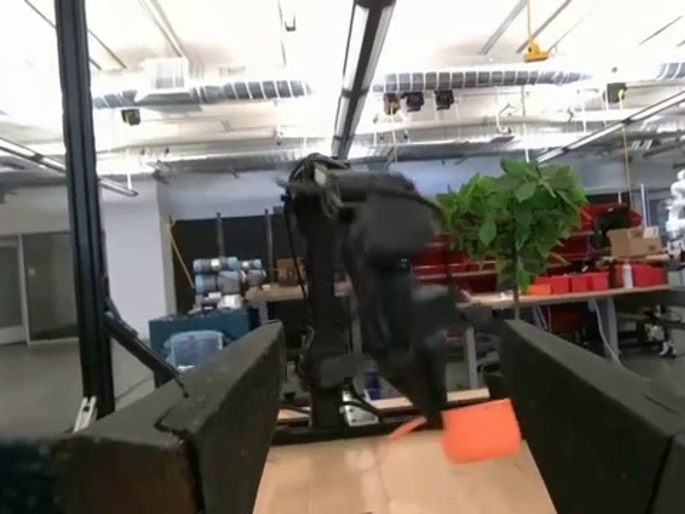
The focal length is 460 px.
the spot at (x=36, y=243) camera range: 4873 millimetres
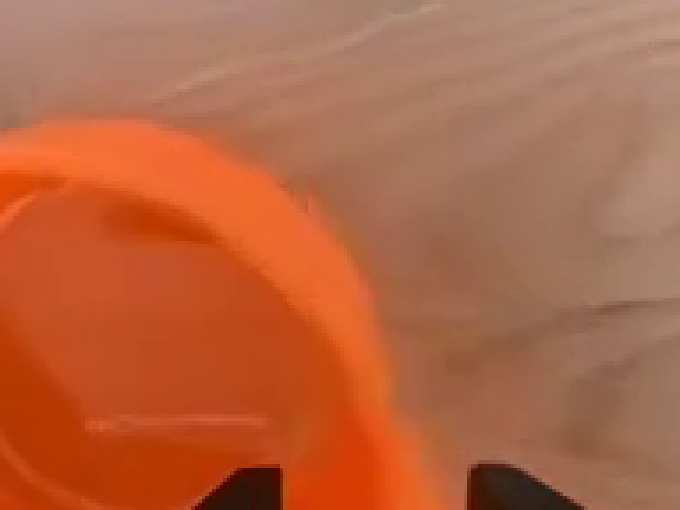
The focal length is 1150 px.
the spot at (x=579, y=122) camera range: 156 millimetres
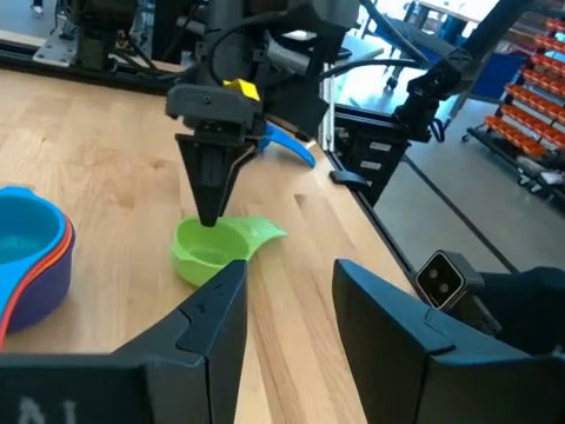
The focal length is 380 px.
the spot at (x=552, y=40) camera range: 3585 millimetres
